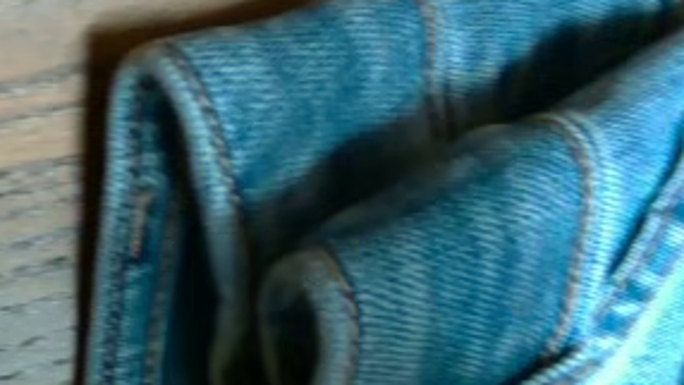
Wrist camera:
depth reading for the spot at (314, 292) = 3 in
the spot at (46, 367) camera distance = 4 in
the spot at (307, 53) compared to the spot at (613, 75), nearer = the spot at (307, 53)
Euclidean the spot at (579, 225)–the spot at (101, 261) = 2 in
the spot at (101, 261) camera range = 4 in
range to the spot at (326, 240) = 3 in
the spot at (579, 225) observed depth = 4 in
